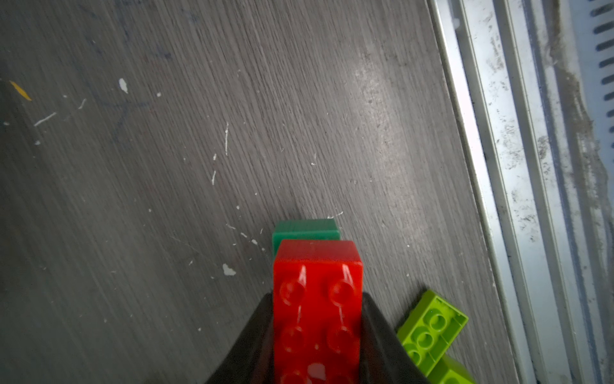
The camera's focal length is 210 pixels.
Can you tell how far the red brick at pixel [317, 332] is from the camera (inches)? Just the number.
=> 2.8
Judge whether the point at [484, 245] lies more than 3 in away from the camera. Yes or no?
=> yes
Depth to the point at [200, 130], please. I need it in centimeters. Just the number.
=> 14.8
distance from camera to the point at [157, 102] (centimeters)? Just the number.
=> 14.5
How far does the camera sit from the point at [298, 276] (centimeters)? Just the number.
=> 7.0
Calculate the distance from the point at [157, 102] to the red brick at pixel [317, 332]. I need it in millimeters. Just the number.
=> 163
